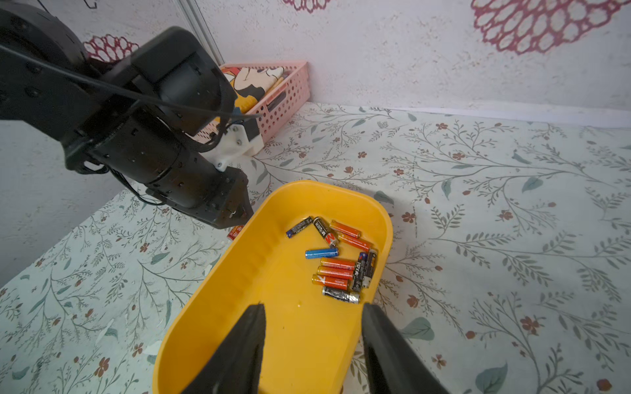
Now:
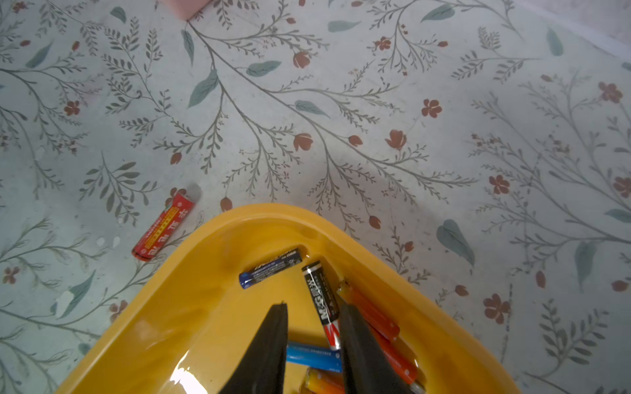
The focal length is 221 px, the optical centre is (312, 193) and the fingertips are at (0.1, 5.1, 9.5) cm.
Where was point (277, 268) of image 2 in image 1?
[302, 225]
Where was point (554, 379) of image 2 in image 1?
[443, 237]
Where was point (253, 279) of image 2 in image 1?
[292, 232]
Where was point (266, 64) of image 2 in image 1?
[287, 161]
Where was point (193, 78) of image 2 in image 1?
[257, 174]
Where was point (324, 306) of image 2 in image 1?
[323, 230]
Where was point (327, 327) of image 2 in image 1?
[326, 237]
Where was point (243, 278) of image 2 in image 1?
[288, 233]
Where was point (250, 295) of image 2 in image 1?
[292, 242]
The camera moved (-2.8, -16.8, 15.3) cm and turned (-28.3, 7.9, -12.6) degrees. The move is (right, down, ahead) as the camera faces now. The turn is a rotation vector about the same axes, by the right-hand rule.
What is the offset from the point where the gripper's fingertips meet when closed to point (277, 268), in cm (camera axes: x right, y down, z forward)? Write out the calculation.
Match in image 1: (302, 225)
Lens distortion: small
Without the rotation = (302, 225) rotated by (28.3, -7.9, 12.6) degrees = (275, 106)
Parallax in y = 106 - 268 = -162 px
Pixels from centre = 106 - 193 = -87 px
Depth = (focal length · move down - pixels from centre · move ahead) / parallax = (221 · (-16.8) - (-87) · 15.3) / (-162) = (-3712.8 - (-1331.1)) / (-162) = -2381.7 / (-162) = 14.7 cm
Right of the camera ≈ -2.3 cm
Down from the camera ≈ 4.7 cm
From the fingertips = (right, down, depth) - fingertips = (-2.3, 4.7, 14.7) - (0.1, 5.1, 9.5) = (-2.4, -0.4, 5.2) cm
Between the fingers? no
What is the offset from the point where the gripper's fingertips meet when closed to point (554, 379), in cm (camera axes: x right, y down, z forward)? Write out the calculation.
Match in image 1: (443, 237)
Lens distortion: small
Without the rotation = (443, 237) rotated by (28.3, -7.9, 12.6) degrees = (404, 150)
Parallax in y = 150 - 379 = -229 px
Pixels from centre = 150 - 193 = -43 px
Depth = (focal length · move down - pixels from centre · move ahead) / parallax = (221 · (-16.8) - (-43) · 15.3) / (-229) = (-3712.8 - (-657.9)) / (-229) = -3054.9 / (-229) = 13.3 cm
Right of the camera ≈ 14.6 cm
Down from the camera ≈ 10.5 cm
From the fingertips = (right, down, depth) - fingertips = (14.6, 10.5, 13.3) - (0.1, 5.1, 9.5) = (14.5, 5.4, 3.8) cm
Between the fingers? no
